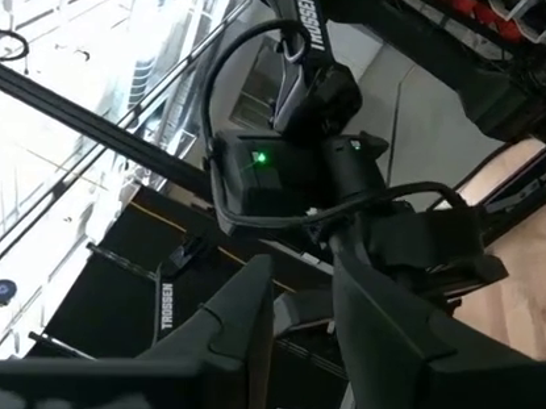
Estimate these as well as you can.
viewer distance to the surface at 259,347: 3in
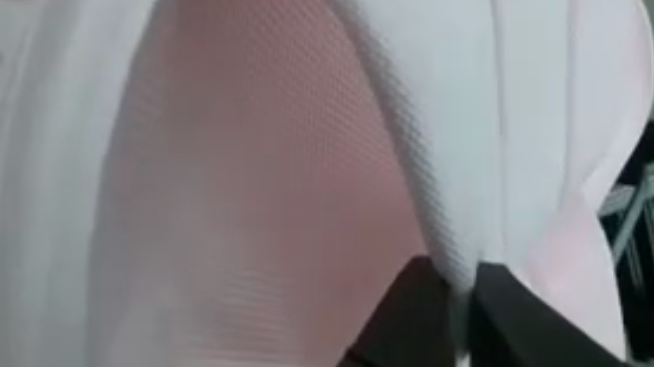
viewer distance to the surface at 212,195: 5in
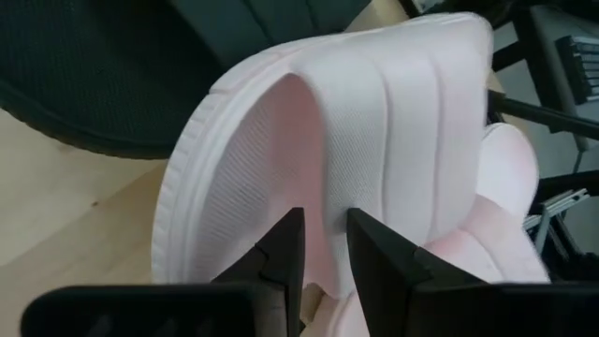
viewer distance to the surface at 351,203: 5in
